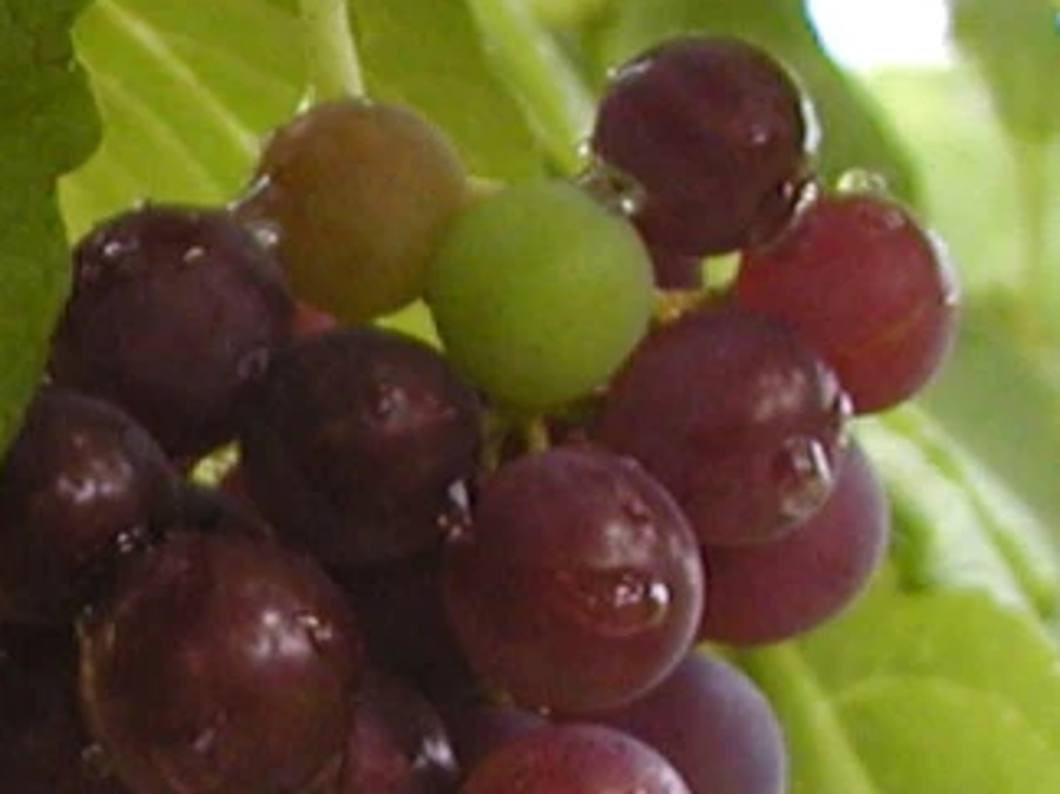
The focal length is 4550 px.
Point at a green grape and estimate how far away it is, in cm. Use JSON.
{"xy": [539, 293], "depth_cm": 28.5}
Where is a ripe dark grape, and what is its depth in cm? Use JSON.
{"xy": [221, 674], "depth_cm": 27.2}
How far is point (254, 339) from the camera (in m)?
0.288
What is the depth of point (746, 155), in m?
0.293
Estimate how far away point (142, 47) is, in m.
0.377
